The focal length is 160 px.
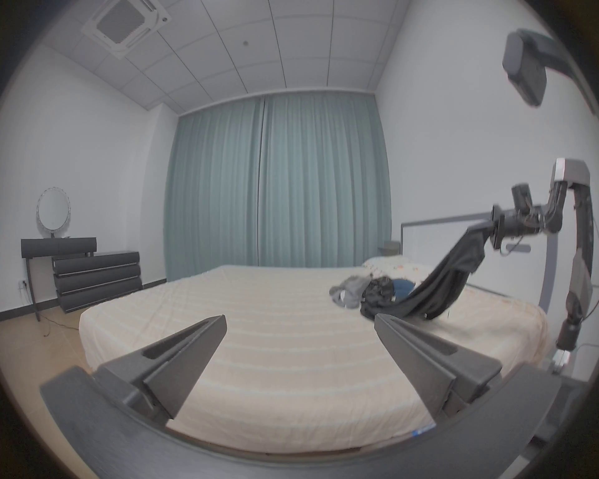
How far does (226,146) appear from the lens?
2.001 m

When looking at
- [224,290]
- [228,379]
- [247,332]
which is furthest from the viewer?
[224,290]

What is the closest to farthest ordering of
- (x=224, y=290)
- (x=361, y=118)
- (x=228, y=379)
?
(x=228, y=379)
(x=224, y=290)
(x=361, y=118)

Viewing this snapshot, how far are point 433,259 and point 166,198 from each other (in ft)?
11.344

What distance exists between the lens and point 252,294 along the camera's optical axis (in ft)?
2.825

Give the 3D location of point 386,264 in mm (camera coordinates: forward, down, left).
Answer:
(1223, 205, -717)

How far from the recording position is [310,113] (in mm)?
1911

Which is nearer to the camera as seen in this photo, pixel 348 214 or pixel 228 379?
pixel 228 379

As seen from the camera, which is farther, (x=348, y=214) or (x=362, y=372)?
(x=348, y=214)

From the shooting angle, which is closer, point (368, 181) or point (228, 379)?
point (228, 379)

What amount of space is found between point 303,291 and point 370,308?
0.423 m

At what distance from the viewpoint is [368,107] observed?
6.034 feet

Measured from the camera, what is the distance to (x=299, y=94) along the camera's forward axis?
75.34 inches

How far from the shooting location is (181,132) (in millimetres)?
2074

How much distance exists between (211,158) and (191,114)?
47.21 inches

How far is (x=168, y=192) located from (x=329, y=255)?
2.638 meters

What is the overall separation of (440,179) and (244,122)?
8.190 feet

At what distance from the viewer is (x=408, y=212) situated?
1492mm

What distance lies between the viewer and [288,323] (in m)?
0.567

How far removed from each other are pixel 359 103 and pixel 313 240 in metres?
2.143

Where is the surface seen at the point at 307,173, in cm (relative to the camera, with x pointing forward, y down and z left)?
(193.1, -82.0, -11.2)

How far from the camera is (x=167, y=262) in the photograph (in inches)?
83.85

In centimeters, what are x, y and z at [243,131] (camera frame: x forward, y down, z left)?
(198.0, -153.7, 79.3)
